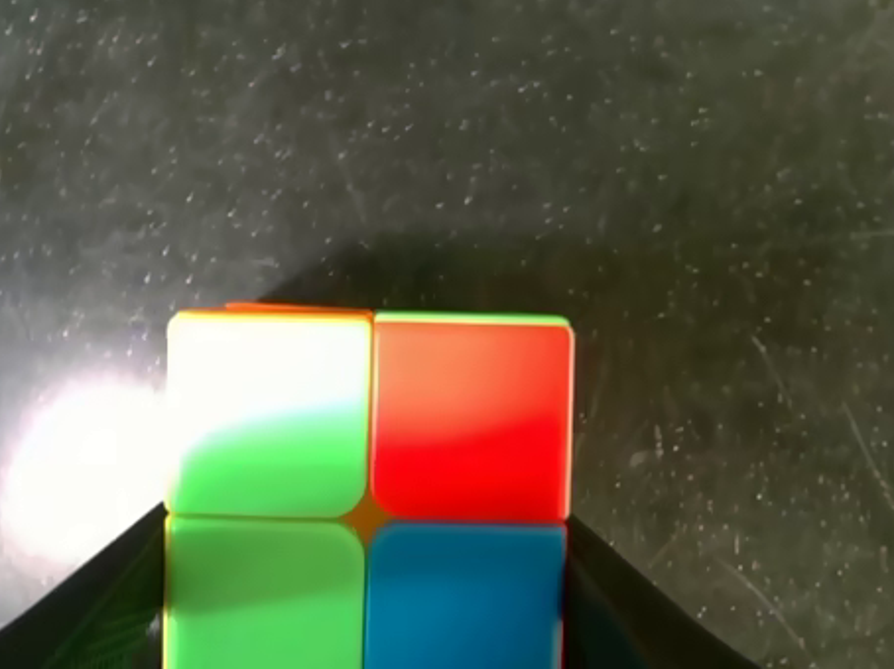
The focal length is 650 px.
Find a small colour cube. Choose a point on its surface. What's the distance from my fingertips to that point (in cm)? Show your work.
Where the fingertips would meet: at (371, 512), depth: about 9.8 cm
Small colour cube: at (264, 577), depth: about 8.2 cm
Forward = object depth - fingertip depth = 8.2 - 9.8 = -1.6 cm
Right of the fingertips: about -1.4 cm
Down from the fingertips: about 0.4 cm
Distance = sqrt(forward^2 + right^2 + down^2) = sqrt((-1.6)^2 + (-1.4)^2 + 0.4^2) = 2.2 cm
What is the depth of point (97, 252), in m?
0.130
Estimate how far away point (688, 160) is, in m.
0.126
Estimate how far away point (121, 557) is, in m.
0.076
